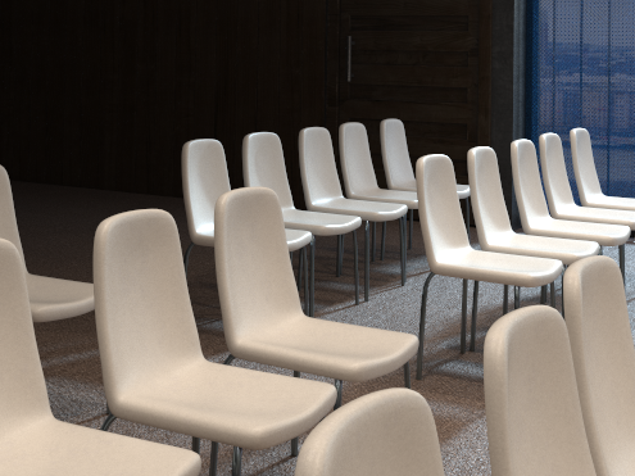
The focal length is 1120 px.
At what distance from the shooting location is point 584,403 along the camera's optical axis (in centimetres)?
238

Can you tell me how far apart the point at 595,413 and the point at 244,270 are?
4.51 ft

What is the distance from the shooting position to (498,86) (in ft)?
28.8

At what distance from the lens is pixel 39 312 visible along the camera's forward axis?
3.76 meters

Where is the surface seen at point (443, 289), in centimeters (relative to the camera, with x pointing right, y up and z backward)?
(71, -27, -668)

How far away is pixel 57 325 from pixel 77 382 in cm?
95

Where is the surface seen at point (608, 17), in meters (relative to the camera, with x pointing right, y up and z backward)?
(2.18, 1.65, -8.52)

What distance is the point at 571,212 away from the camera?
663 centimetres

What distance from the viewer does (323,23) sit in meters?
9.32

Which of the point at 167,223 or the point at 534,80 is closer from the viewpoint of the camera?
the point at 167,223

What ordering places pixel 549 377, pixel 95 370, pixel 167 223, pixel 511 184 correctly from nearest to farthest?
pixel 549 377 → pixel 167 223 → pixel 95 370 → pixel 511 184

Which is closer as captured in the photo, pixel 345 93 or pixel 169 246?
pixel 169 246

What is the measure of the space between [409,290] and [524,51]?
10.1ft

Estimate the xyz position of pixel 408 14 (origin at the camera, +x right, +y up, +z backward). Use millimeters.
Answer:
(745, 1782, -9014)

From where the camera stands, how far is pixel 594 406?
2545 mm

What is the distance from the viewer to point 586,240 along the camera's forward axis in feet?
18.8

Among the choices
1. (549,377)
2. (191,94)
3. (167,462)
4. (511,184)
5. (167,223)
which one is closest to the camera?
(549,377)

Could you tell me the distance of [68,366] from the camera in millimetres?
4829

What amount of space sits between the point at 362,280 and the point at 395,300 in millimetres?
544

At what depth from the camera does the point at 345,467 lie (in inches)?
56.6

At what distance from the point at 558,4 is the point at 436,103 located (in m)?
1.21

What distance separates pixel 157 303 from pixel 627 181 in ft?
20.4
